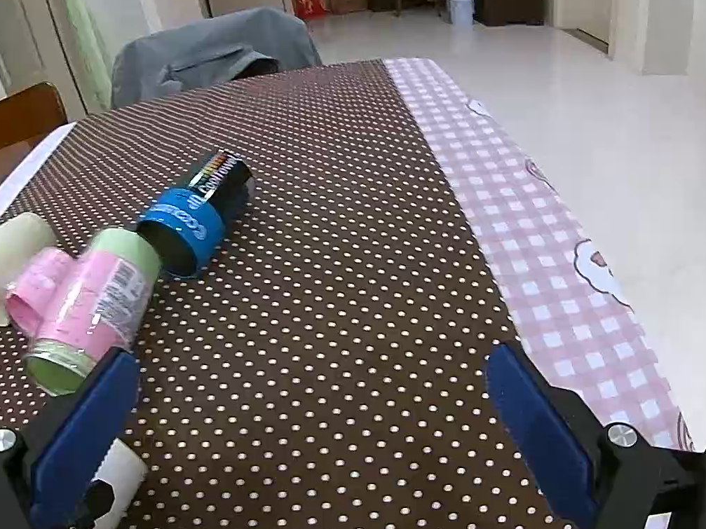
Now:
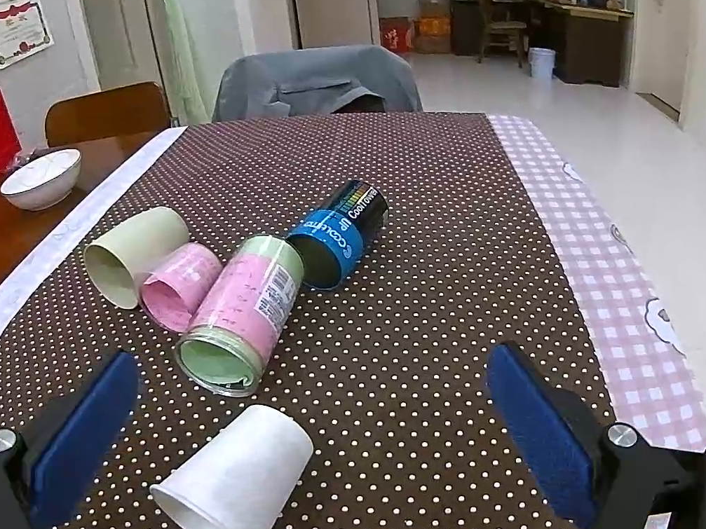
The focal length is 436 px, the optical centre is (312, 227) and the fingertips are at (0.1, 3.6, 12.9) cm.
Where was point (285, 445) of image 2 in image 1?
[117, 469]
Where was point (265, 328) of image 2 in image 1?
[104, 334]
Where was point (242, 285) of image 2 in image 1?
[81, 288]
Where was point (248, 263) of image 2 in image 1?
[91, 262]
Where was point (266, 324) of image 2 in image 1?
[106, 329]
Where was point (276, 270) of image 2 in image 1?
[118, 266]
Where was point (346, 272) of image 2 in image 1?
[207, 255]
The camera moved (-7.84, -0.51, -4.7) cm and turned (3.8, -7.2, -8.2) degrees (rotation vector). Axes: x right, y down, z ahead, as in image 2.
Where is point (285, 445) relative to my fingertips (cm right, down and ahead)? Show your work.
In image 1: (117, 469)
Lens distortion: too large to triangulate
Depth ≈ 23.4 cm
Right of the camera ≈ -1.6 cm
Down from the camera ≈ 12.9 cm
Offset = (right, down, depth) - fingertips = (-1.6, 12.9, 23.4) - (0.1, 3.6, 12.9) = (-1.7, 9.3, 10.5) cm
Between the fingers? no
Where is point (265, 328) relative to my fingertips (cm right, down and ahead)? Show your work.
In image 1: (104, 334)
Lens distortion: too large to triangulate
Depth ≈ 31.5 cm
Right of the camera ≈ -3.5 cm
Down from the camera ≈ 7.5 cm
Offset = (right, down, depth) - fingertips = (-3.5, 7.5, 31.5) - (0.1, 3.6, 12.9) = (-3.6, 3.9, 18.6) cm
Between the fingers? no
